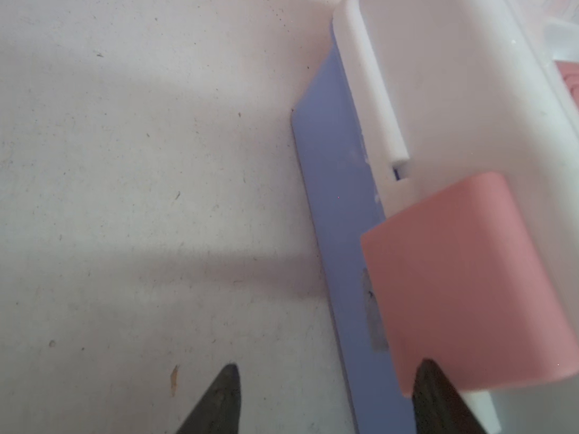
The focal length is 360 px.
Input: hmm, the pink latch at pixel (469,277)... left of my hand or right?
Output: right
Input: I'd like the distance from the camera to the pink latch at pixel (469,277). Report lengths in inches. A rough figure will do.
Output: 4
Input: Up or down relative to the camera picture to get the arm pointing at the pink latch at pixel (469,277)?
Output: up
